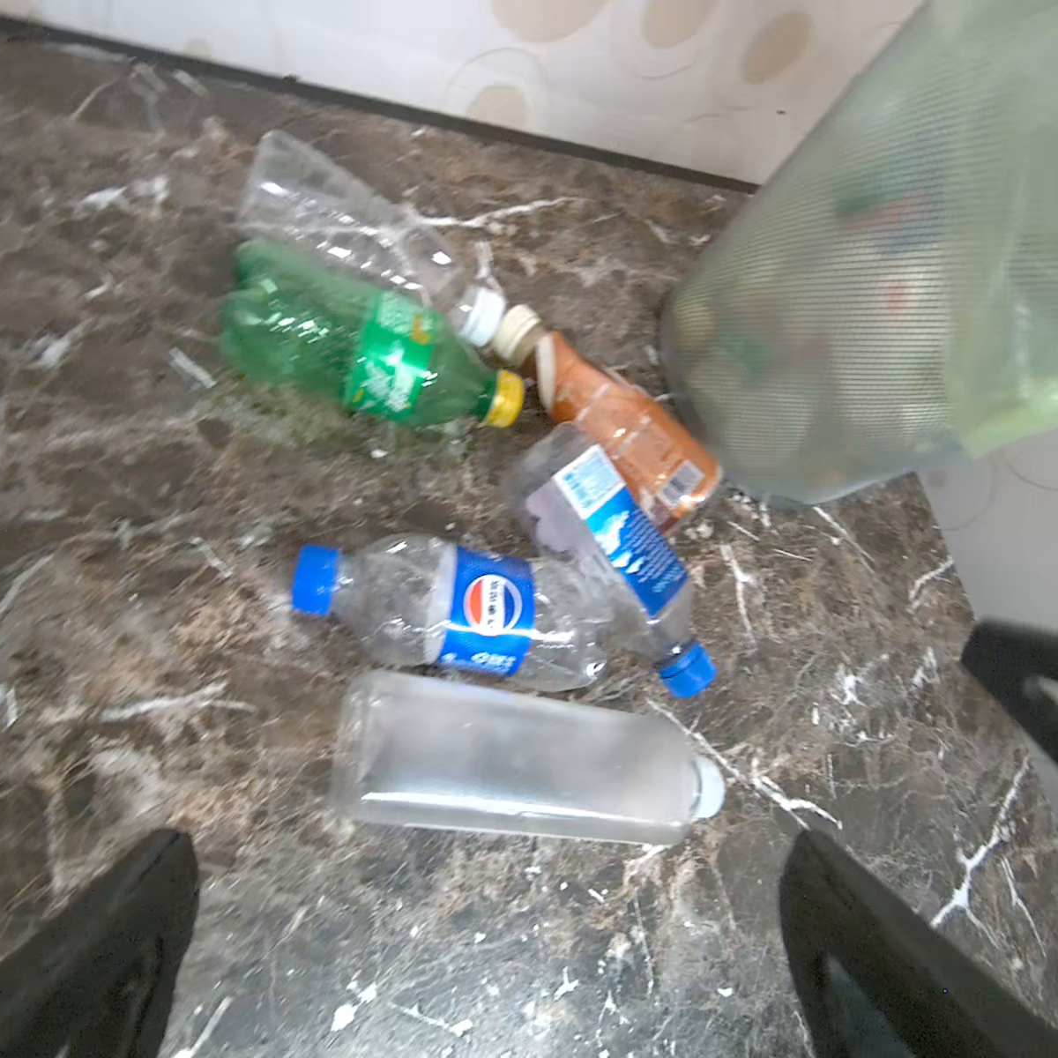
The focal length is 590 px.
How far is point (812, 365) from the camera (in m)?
0.371
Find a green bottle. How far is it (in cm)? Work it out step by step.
Location: (320, 332)
Opposite edges: (227, 299), (523, 390)
Size in the image = sqrt((523 - 227)**2 + (390 - 299)**2) = 310 px
True size ~ 15.8 cm
Depth = focal length * true size / size in the image = 590 * 15.8 / 310 = 30.1 cm
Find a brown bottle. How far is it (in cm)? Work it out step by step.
Location: (666, 468)
Opposite edges: (510, 310), (698, 505)
Size in the image = sqrt((698 - 510)**2 + (505 - 310)**2) = 271 px
True size ~ 16.3 cm
Depth = focal length * true size / size in the image = 590 * 16.3 / 271 = 35.5 cm
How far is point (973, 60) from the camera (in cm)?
26.1
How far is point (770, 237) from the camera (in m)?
0.382
